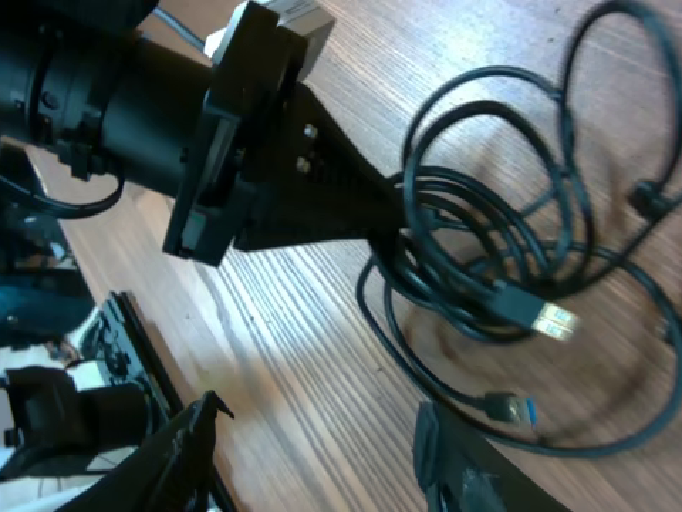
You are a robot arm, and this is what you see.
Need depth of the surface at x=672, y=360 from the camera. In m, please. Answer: approximately 0.253 m
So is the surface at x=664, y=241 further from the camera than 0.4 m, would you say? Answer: no
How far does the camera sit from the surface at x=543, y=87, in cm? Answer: approximately 29.9 cm
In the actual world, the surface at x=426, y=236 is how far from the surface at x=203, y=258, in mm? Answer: approximately 104 mm
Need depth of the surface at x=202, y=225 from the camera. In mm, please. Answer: approximately 187 mm
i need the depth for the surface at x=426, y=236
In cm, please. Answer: approximately 22.1 cm
